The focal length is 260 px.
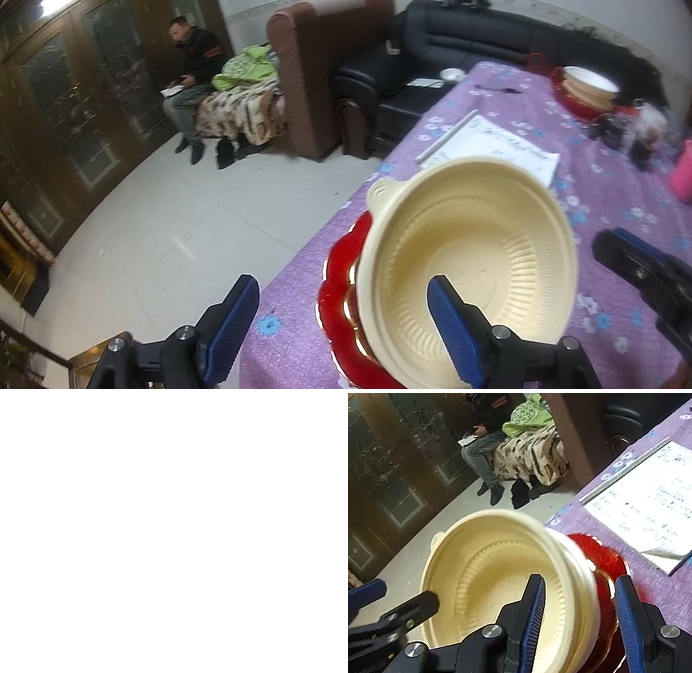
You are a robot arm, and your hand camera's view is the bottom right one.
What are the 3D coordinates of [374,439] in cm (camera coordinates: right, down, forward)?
(-165.7, -95.9, 240.9)

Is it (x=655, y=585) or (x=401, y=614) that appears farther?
(x=655, y=585)

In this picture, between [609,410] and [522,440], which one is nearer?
[609,410]

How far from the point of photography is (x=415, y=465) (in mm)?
2731

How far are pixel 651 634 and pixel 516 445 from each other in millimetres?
2033

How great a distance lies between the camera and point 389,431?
246.8 cm

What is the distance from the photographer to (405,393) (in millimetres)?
2406

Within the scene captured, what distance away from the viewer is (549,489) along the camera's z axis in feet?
6.49

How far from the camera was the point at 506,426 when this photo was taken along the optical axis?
205.9 cm

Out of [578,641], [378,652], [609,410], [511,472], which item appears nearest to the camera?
[378,652]

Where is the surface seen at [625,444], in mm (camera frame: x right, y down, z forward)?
(556, -478, 1260)

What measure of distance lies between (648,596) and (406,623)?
0.677 feet

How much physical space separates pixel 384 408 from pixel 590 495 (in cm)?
288.7

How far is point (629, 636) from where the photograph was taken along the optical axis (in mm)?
78

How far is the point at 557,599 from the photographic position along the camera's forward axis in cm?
19.2

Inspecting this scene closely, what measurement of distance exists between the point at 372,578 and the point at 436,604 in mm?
3210

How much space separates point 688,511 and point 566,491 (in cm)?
164.6

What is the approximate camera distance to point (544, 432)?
5.895 ft

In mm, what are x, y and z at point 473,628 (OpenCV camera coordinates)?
(-45, 85, 225)

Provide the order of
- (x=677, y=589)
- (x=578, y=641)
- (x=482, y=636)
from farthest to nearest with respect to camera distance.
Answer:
(x=677, y=589), (x=578, y=641), (x=482, y=636)

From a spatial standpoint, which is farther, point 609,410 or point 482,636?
point 609,410

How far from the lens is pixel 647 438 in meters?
0.40

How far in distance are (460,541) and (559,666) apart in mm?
128
